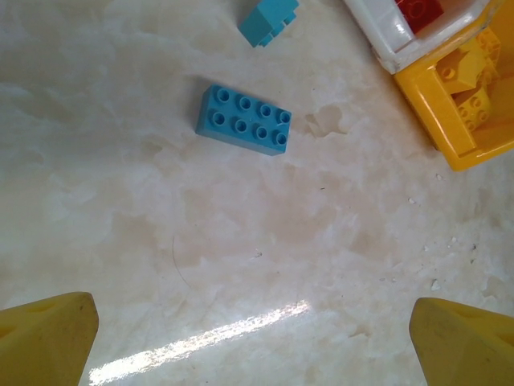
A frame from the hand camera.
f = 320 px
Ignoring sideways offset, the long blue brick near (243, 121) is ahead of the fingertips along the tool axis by 0.146 m.
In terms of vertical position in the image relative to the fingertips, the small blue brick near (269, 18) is further up.
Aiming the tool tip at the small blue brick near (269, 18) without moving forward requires 0.010 m to the right and 0.087 m up.
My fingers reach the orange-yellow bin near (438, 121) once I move 0.168 m to the right, 0.007 m up and 0.220 m forward.
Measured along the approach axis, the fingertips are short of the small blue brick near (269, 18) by 0.177 m.
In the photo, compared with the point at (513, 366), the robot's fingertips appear higher.
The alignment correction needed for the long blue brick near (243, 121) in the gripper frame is 0.007 m to the left and 0.023 m up.
